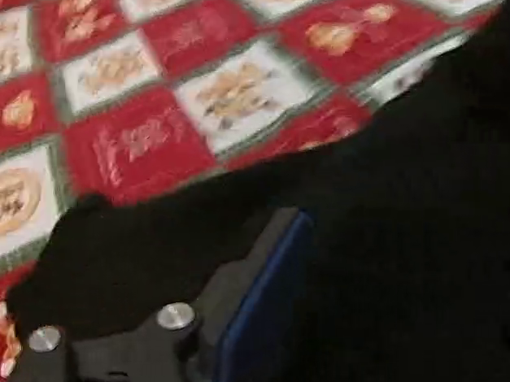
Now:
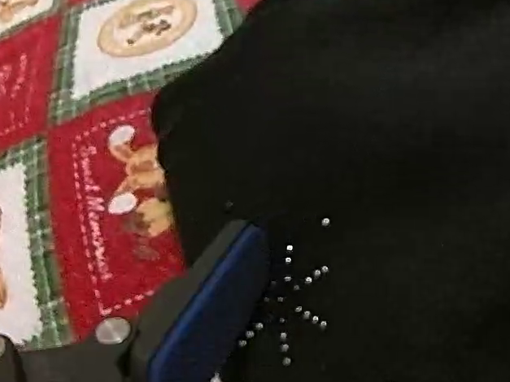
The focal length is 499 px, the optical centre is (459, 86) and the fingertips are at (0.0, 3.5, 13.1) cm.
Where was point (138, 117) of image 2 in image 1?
[8, 295]
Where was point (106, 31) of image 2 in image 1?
out of view
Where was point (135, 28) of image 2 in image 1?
out of view
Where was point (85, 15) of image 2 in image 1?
out of view
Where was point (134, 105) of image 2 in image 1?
[3, 284]
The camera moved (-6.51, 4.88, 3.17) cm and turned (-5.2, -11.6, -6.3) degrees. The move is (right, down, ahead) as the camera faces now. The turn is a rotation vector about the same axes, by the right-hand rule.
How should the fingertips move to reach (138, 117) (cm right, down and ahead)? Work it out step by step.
In image 1: (8, 295)
Lens distortion: too large to triangulate
Depth ≈ 16.0 cm
Right of the camera ≈ -12.1 cm
Down from the camera ≈ 1.2 cm
Offset = (right, down, depth) - fingertips = (-12.1, 1.2, 16.0) - (0.0, 3.5, 13.1) = (-12.1, -2.3, 2.9) cm
If I closed now, would that point be between the fingertips? no
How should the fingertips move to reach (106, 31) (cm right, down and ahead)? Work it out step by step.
In image 1: out of view, so can't triangulate
Depth ≈ 19.4 cm
Right of the camera ≈ -16.9 cm
Down from the camera ≈ -2.6 cm
Offset = (right, down, depth) - fingertips = (-16.9, -2.6, 19.4) - (0.0, 3.5, 13.1) = (-16.9, -6.1, 6.3) cm
If I closed now, would that point be between the fingertips? no
